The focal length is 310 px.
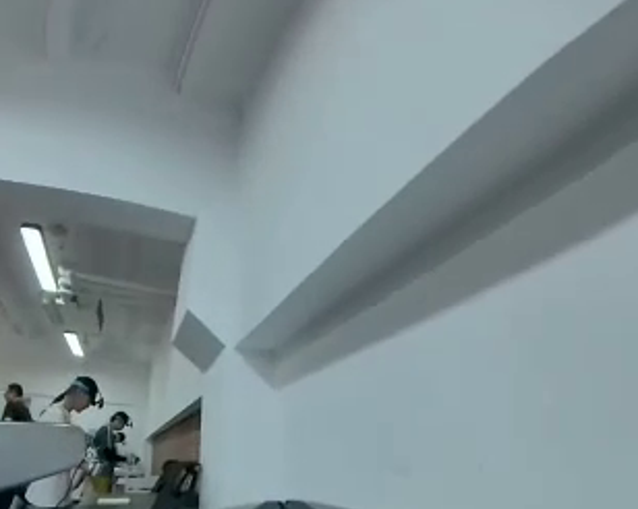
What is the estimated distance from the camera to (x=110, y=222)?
1.393 meters

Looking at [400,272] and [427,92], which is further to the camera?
[400,272]

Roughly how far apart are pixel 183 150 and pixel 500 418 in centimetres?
184.3

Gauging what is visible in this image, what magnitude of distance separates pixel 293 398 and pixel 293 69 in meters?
1.361

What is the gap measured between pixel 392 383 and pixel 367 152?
493 millimetres

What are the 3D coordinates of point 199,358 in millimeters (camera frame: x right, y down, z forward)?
(-528, 447, 1264)

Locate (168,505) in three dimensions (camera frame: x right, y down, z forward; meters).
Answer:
(-0.592, 0.969, 0.881)

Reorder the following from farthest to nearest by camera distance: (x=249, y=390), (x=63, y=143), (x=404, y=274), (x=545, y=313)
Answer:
(x=63, y=143)
(x=249, y=390)
(x=404, y=274)
(x=545, y=313)

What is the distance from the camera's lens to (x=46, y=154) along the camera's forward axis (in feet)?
4.009

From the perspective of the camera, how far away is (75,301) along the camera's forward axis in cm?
307.2

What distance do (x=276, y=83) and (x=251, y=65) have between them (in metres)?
0.576

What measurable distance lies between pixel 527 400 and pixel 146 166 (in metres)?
1.740

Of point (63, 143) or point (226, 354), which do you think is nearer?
point (226, 354)

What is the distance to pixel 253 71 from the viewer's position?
77.98 inches

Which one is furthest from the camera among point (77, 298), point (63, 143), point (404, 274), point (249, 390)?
point (77, 298)

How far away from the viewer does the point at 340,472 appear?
2.132 feet

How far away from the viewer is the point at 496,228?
54.9cm

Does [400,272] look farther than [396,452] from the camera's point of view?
Yes

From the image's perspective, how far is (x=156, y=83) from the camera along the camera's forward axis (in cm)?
192.3

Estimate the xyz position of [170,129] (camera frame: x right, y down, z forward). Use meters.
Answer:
(-0.828, -0.766, 1.738)

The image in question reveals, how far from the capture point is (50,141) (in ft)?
4.164

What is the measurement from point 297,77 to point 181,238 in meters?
0.933

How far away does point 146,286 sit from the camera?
3.115 m
